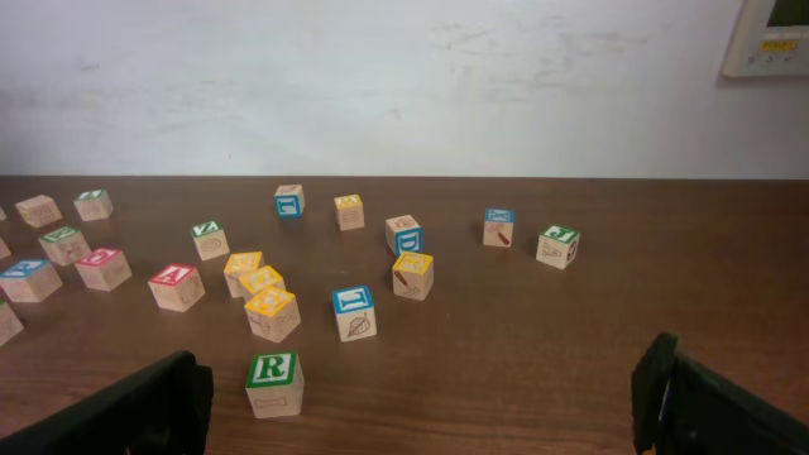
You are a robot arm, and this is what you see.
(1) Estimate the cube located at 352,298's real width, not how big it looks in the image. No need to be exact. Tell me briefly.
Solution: About 30 millimeters across.
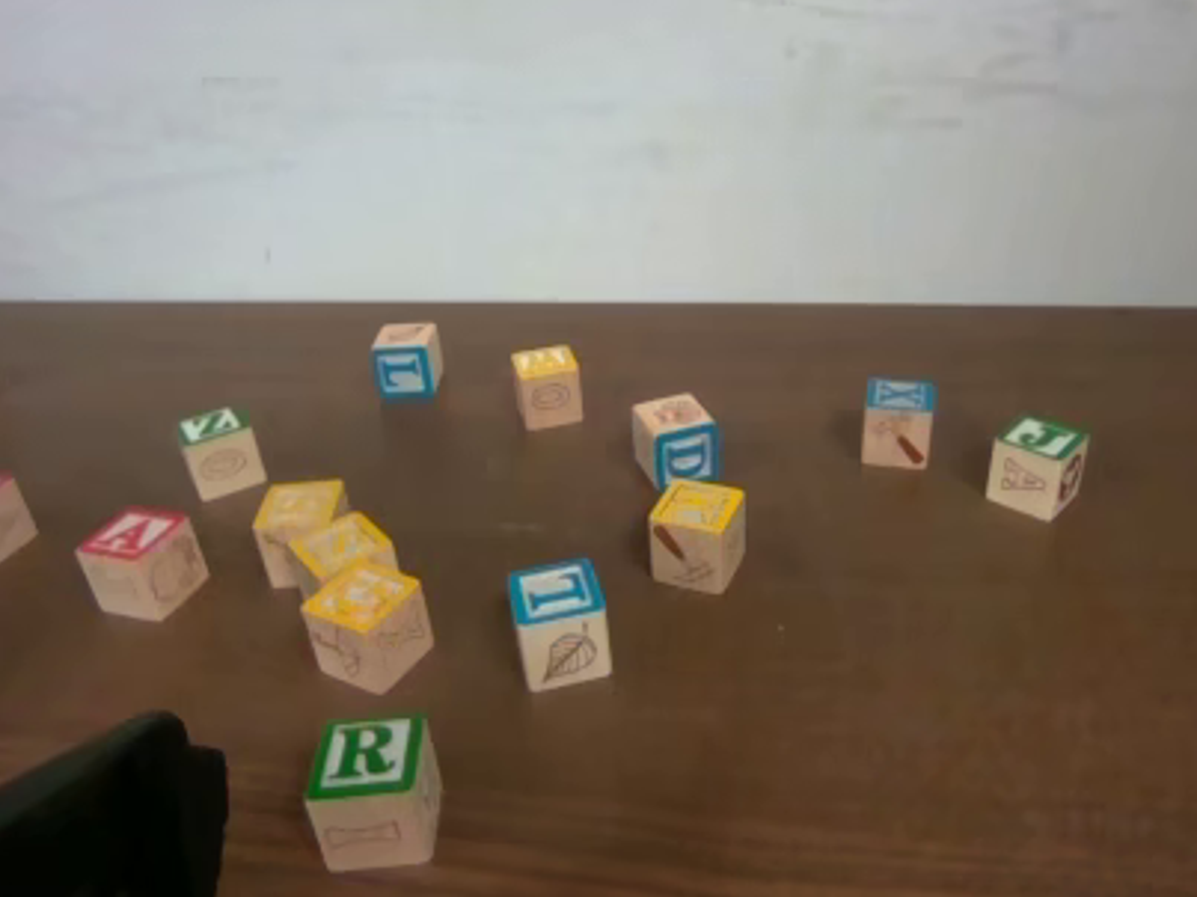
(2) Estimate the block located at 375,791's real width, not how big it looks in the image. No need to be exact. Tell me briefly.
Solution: About 38 millimeters across.
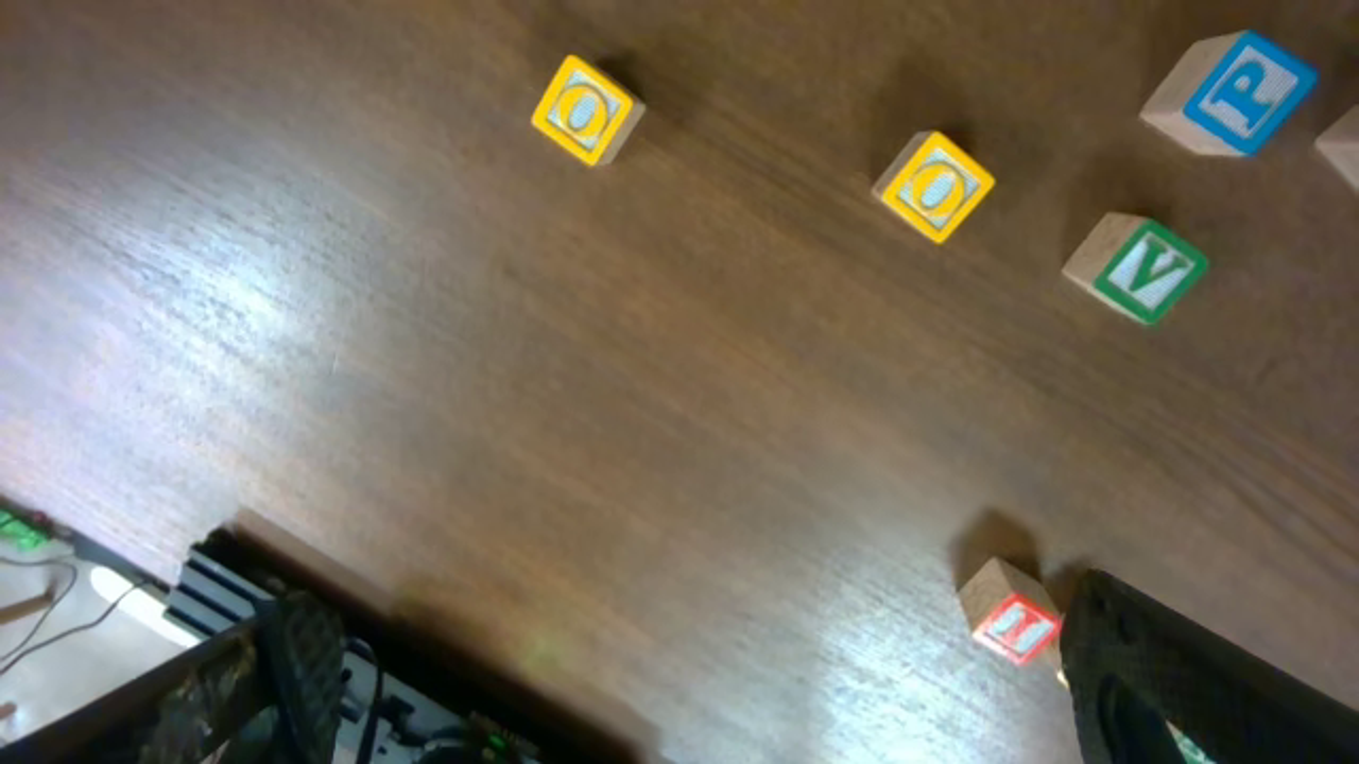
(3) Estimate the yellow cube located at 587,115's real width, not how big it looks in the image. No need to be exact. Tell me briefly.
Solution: About 34 millimeters across.
